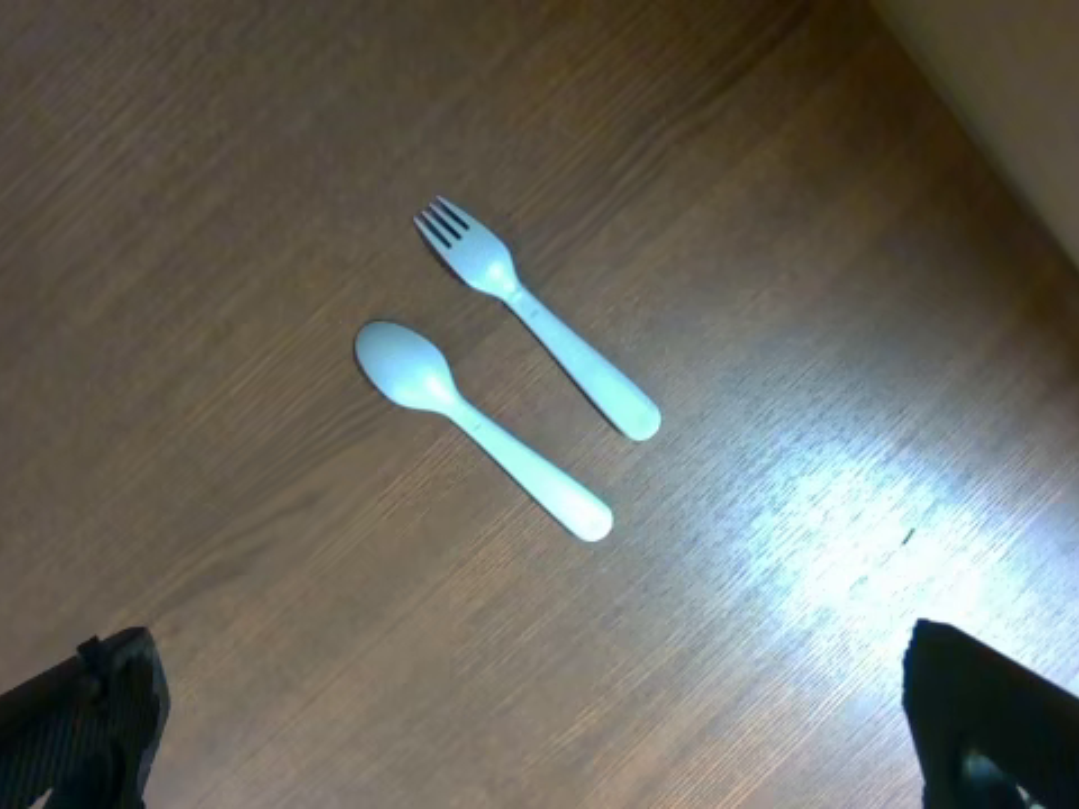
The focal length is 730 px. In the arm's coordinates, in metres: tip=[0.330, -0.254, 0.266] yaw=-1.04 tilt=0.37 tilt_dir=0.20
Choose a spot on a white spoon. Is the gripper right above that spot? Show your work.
White spoon: at (403, 362)
Spot straight below the gripper: (450, 430)
Offset right in the picture ≈ -0.022 m
Offset up in the picture ≈ 0.034 m
Picture right, in the arm's axes = (cos(yaw), sin(yaw)) = (cos(-1.04), sin(-1.04)) = (0.506, -0.862)
Picture up, in the arm's axes = (-sin(yaw), cos(yaw)) = (0.862, 0.506)
Move = offset right × picture right + offset up × picture up = -0.022 × (0.506, -0.862) + 0.034 × (0.862, 0.506) = (0.018, 0.036) m
Goal = tip + move = (0.330, -0.254) + (0.018, 0.036) = (0.348, -0.218) m
Distance to move = √(0.018² + 0.036²) = 0.040 m
Lined up (within 0.02 m)? 0.040 ≥ 0.02, so no
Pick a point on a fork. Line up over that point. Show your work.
Fork: at (459, 237)
Spot straight below the gripper: (450, 430)
Offset right in the picture ≈ 0.005 m
Offset up in the picture ≈ 0.095 m
Picture right, in the arm's axes = (cos(yaw), sin(yaw)) = (cos(-1.04), sin(-1.04)) = (0.506, -0.862)
Picture up, in the arm's axes = (-sin(yaw), cos(yaw)) = (0.862, 0.506)
Move = offset right × picture right + offset up × picture up = 0.005 × (0.506, -0.862) + 0.095 × (0.862, 0.506) = (0.084, 0.044) m
Goal = tip + move = (0.330, -0.254) + (0.084, 0.044) = (0.414, -0.210) m
Distance to move = √(0.084² + 0.044²) = 0.095 m
Lined up to begin with (within 0.02 m)? 0.095 ≥ 0.02, so no
